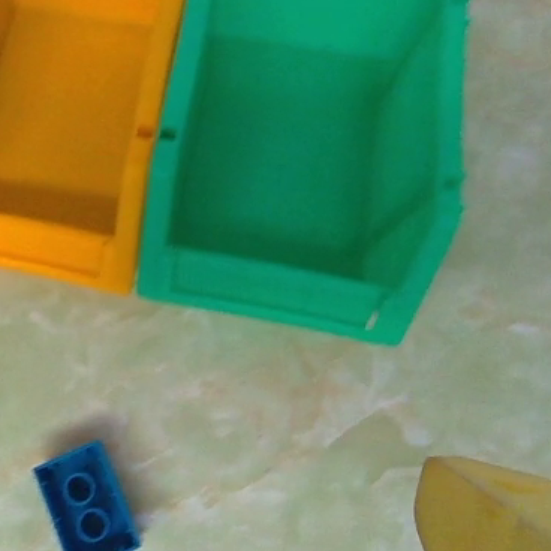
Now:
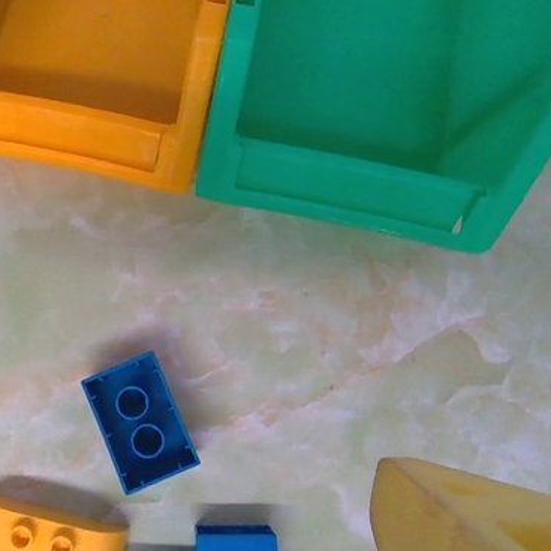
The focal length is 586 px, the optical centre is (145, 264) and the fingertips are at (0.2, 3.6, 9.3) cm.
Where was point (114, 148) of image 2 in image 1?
[63, 256]
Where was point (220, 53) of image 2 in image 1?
[148, 179]
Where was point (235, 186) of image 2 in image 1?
[171, 289]
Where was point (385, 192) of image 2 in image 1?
[302, 294]
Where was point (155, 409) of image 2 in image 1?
[101, 494]
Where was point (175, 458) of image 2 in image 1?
[118, 542]
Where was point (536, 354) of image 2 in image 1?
[456, 436]
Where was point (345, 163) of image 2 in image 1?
[264, 271]
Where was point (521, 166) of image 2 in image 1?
[415, 274]
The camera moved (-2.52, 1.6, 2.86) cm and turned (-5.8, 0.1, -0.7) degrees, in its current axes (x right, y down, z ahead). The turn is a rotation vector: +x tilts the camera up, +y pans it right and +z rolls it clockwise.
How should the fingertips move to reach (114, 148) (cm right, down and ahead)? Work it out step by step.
Match in image 1: (63, 256)
Lens distortion: small
Without the rotation = (63, 256) rotated by (5.8, -0.1, 0.7) degrees = (62, 195)
Disparity in x = 62 - 114 = -52 px
Pixels from centre = 62 - 145 = -83 px
Depth = (focal length * move right - pixels from centre * move ahead) / disparity = (586 * (-2.52) - (-83) * 2.86) / (-52) = (-1476.72 - (-237.38)) / (-52) = -1239.34 / (-52) = 23.8 cm
Right of the camera = (x - centre x) * depth / focal length = (114 - 145) * 23.8 / 586 = -1.3 cm
Down from the camera = (y - centre y) * depth / focal length = (148 - 264) * 23.8 / 586 = -4.7 cm
Offset = (right, down, depth) - fingertips = (-1.3, -4.7, 23.8) - (0.2, 3.6, 9.3) = (-1.5, -8.3, 14.5) cm
If I closed now, would that point be between the fingertips? no
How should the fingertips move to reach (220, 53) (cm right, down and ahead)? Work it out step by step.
Match in image 1: (148, 179)
Lens distortion: small
Without the rotation = (148, 179) rotated by (5.8, -0.1, 0.7) degrees = (148, 117)
Disparity in x = 148 - 220 = -72 px
Pixels from centre = 148 - 145 = 3 px
Depth = (focal length * move right - pixels from centre * move ahead) / disparity = (586 * (-2.52) - 3 * 2.86) / (-72) = (-1476.72 - 8.58) / (-72) = -1485.3 / (-72) = 20.6 cm
Right of the camera = (x - centre x) * depth / focal length = (220 - 145) * 20.6 / 586 = 2.6 cm
Down from the camera = (y - centre y) * depth / focal length = (53 - 264) * 20.6 / 586 = -7.4 cm
Offset = (right, down, depth) - fingertips = (2.6, -7.4, 20.6) - (0.2, 3.6, 9.3) = (2.4, -11.0, 11.3) cm
If I closed now, would that point be between the fingertips? no
